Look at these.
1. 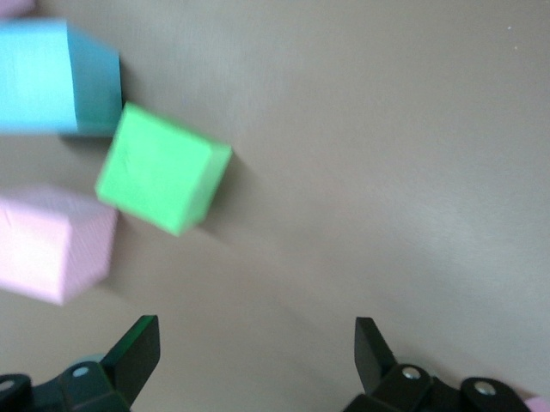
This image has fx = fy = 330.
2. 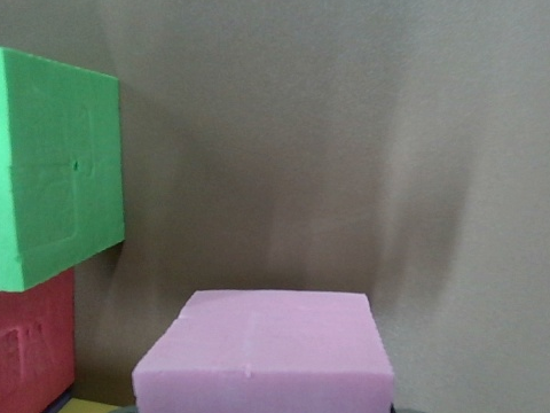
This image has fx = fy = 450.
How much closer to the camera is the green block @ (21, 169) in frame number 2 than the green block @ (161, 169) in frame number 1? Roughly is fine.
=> 95 mm
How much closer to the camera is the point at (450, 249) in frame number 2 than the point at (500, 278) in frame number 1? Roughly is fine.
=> 107 mm
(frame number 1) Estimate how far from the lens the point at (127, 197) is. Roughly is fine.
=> Approximately 218 mm
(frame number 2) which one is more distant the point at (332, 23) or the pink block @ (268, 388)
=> The point at (332, 23)
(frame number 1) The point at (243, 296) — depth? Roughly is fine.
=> Approximately 285 mm
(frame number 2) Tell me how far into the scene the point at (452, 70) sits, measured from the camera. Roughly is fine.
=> Approximately 153 mm
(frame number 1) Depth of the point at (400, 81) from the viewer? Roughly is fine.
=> Approximately 248 mm
